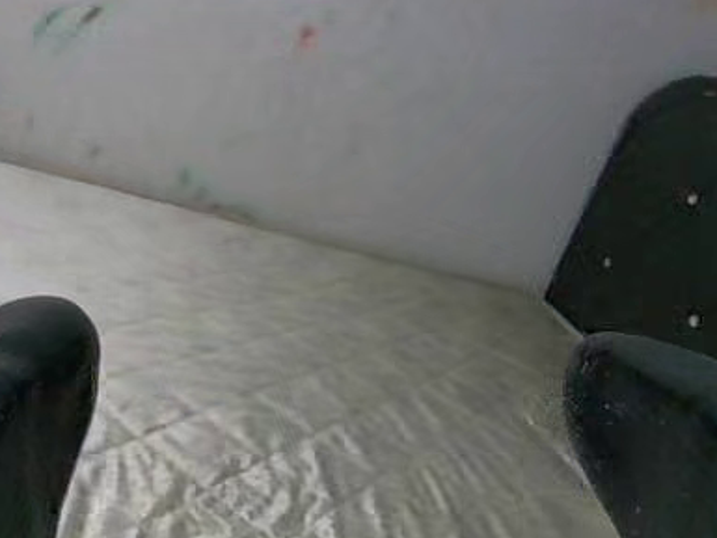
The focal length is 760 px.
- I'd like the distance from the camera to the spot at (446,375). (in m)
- ~1.127 m
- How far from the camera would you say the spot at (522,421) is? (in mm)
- ~1082 mm
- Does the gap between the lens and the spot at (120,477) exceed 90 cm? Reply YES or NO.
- NO
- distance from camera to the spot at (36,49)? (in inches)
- ~49.6 in
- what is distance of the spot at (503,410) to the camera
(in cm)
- ~109.1 cm
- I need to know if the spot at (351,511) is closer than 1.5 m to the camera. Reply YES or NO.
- YES
